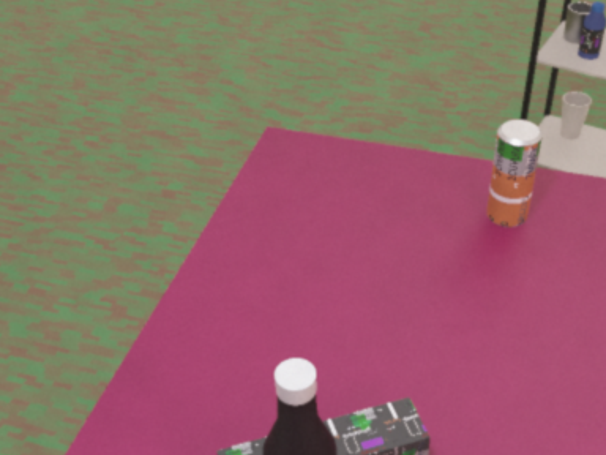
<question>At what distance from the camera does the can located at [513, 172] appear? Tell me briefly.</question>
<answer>Its depth is about 104.8 cm.</answer>
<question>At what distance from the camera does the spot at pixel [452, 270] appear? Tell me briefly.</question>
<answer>Its depth is about 104.7 cm.</answer>
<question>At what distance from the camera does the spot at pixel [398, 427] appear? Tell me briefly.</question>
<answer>Its depth is about 82.2 cm.</answer>
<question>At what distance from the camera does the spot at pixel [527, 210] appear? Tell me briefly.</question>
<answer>Its depth is about 110.0 cm.</answer>
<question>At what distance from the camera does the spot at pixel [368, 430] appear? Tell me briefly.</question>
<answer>Its depth is about 82.0 cm.</answer>
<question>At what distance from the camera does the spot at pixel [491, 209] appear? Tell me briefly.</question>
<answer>Its depth is about 110.2 cm.</answer>
